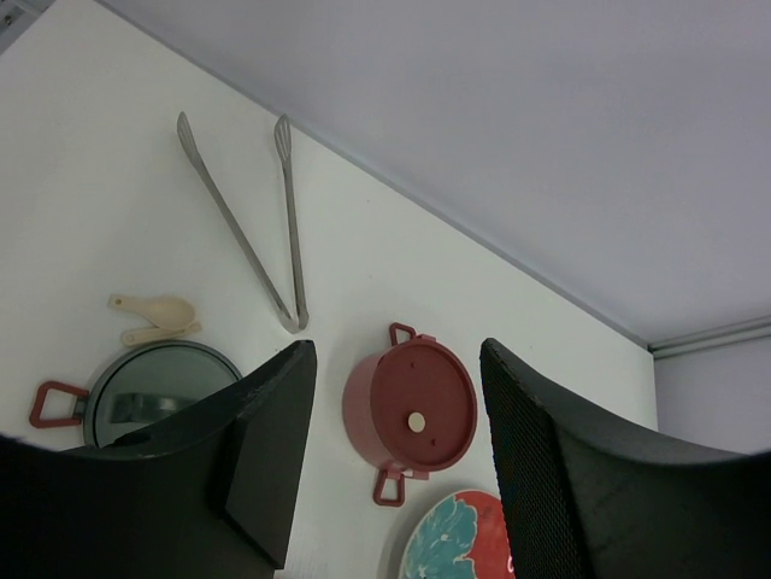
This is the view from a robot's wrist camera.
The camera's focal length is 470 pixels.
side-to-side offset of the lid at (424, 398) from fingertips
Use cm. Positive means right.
3.5
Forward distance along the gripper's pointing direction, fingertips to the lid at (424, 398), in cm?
16.9
